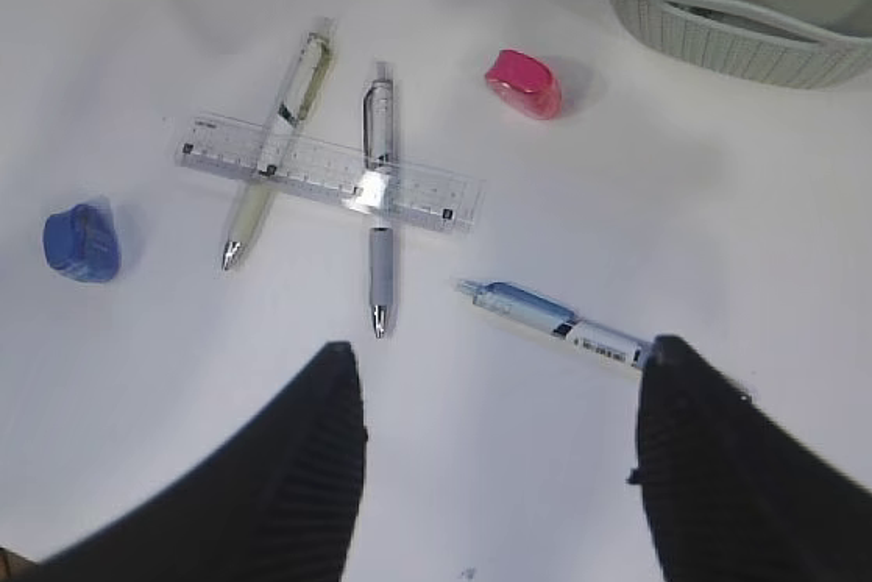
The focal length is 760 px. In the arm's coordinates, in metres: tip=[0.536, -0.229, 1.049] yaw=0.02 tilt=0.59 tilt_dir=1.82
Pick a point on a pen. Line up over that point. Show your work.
Pen: pixel (565, 328)
Spot straight below the gripper: (567, 328)
Error right in the picture ≈ -0.001 m
Error up in the picture ≈ 0.000 m
Picture right, in the arm's axes = (cos(yaw), sin(yaw)) = (cos(0.02), sin(0.02)) = (1.000, 0.020)
Picture up, in the arm's axes = (-sin(yaw), cos(yaw)) = (-0.020, 1.000)
Move = error right × picture right + error up × picture up = -0.001 × (1.000, 0.020) + 0.000 × (-0.020, 1.000) = (-0.001, 0.000) m
Target = tip + move = (0.536, -0.229) + (-0.001, 0.000) = (0.535, -0.229) m
Distance to move = √((-0.001)² + 0.000²) = 0.001 m
Lined up already (within 0.02 m)? 0.001 < 0.02, so yes
